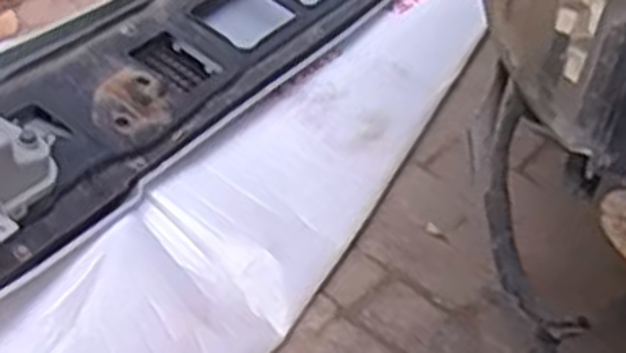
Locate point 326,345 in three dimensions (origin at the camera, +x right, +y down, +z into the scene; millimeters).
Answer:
(13, 191, 1180)

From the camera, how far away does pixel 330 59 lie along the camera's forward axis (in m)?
1.57

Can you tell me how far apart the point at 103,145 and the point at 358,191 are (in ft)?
1.18

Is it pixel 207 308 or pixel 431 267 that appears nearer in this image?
pixel 207 308

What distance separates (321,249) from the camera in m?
1.28

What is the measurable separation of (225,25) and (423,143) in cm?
34.9

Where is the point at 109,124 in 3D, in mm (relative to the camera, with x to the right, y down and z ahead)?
(-252, -64, 1236)

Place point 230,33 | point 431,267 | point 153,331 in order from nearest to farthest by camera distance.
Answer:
point 153,331, point 431,267, point 230,33

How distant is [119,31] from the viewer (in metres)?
1.38

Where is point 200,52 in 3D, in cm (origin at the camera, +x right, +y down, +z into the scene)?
(-16.1, -17.6, 143.1)

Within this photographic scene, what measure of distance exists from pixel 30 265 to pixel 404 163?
58.3 cm

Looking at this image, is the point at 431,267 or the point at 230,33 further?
the point at 230,33

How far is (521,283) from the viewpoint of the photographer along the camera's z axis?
598 mm

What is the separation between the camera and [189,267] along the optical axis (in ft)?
3.86

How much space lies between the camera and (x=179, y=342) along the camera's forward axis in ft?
3.47

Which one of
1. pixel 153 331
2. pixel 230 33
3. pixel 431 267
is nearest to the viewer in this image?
pixel 153 331

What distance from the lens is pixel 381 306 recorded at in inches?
49.39

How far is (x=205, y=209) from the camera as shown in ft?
4.08

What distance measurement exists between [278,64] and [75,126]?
0.35 m

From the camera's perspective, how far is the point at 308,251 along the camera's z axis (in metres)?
1.27

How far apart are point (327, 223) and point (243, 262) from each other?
5.91 inches

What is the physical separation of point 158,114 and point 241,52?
20.4 centimetres
